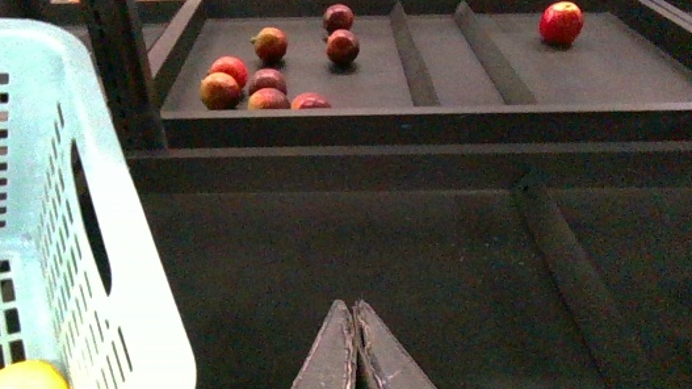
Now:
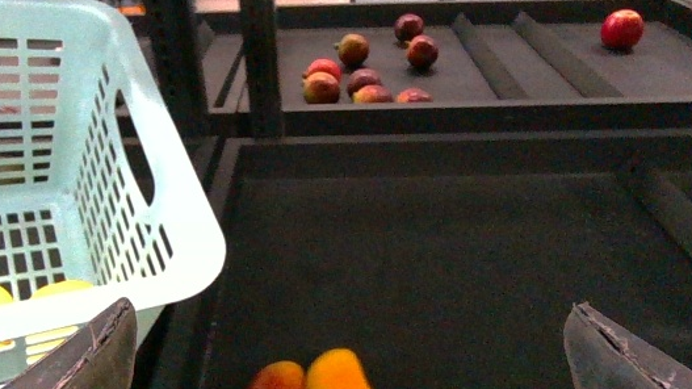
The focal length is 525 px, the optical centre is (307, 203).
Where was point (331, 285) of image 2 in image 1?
hidden
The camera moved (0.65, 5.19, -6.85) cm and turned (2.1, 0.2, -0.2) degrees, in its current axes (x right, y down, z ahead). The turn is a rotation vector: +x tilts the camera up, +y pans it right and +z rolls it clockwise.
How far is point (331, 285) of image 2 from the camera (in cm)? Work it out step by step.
In image 1: hidden, so can't triangulate
Depth by eye ~ 69.9 cm
